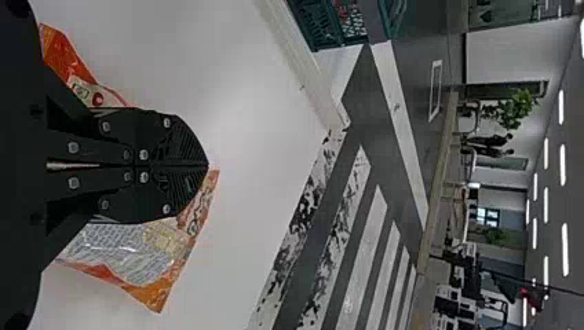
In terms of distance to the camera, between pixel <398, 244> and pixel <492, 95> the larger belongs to pixel <492, 95>.
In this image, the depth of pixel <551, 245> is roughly 26.9 ft.
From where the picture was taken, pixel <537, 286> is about 16.6 ft away.
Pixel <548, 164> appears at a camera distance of 31.2 ft.
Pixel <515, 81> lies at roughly 31.7 ft from the camera.
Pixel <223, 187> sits 1.4 ft from the camera.
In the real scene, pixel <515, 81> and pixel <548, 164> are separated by 9.4 ft, point to point.
